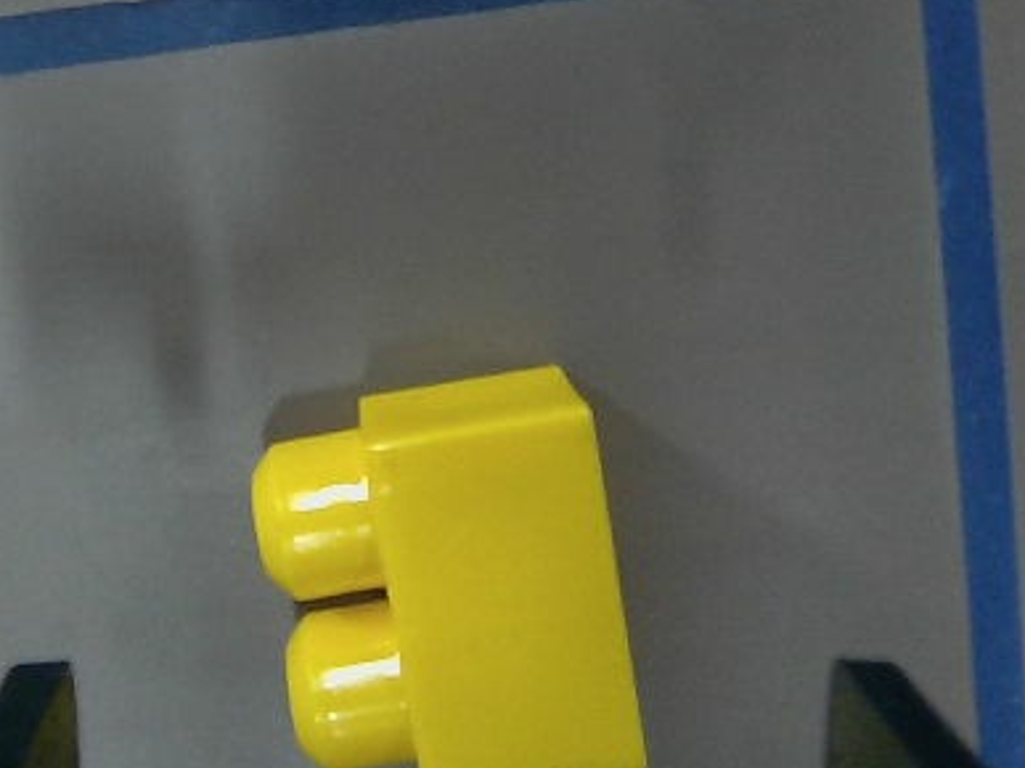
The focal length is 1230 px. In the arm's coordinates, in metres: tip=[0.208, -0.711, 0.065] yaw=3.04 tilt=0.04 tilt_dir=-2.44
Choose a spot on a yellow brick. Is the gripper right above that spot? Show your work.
Yellow brick: pixel (507, 581)
Going straight down, the gripper lands at: (437, 580)
Offset right in the picture ~ 0.012 m
Offset up in the picture ~ 0.000 m
Picture right, in the arm's axes = (cos(yaw), sin(yaw)) = (cos(3.04), sin(3.04)) = (-0.995, 0.101)
Picture up, in the arm's axes = (-sin(yaw), cos(yaw)) = (-0.101, -0.995)
Move = offset right * picture right + offset up * picture up = 0.012 * (-0.995, 0.101) + 0.000 * (-0.101, -0.995) = (-0.012, 0.001) m
Target = tip + move = (0.208, -0.711) + (-0.012, 0.001) = (0.196, -0.710) m
Distance to move = sqrt((-0.012)**2 + 0.001**2) = 0.012 m
Lined up (within 0.02 m)? 0.012 < 0.02, so yes
